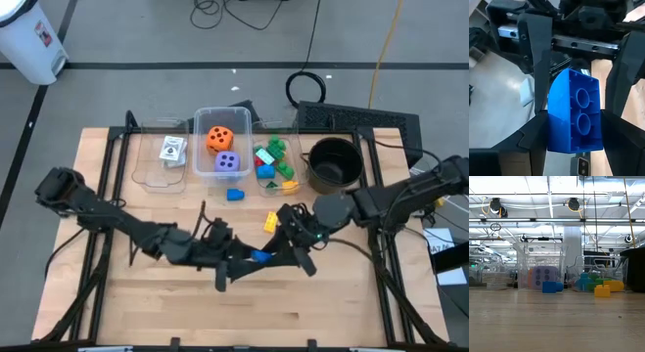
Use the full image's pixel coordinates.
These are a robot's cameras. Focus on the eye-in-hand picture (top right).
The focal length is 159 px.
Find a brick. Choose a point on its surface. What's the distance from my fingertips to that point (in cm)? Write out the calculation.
Where the fingertips would meet: pixel (573, 115), depth ≈ 10.9 cm
Brick: pixel (575, 113), depth ≈ 9.5 cm
Forward = object depth - fingertip depth = 9.5 - 10.9 = -1.4 cm
Right of the fingertips ≈ 0.0 cm
Down from the fingertips ≈ -0.4 cm
Distance = sqrt(forward^2 + right^2 + down^2) = sqrt((-1.4)^2 + 0.0^2 + (-0.4)^2) = 1.5 cm
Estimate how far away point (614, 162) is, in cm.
7.9
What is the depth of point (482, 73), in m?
4.742
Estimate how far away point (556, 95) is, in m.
0.097
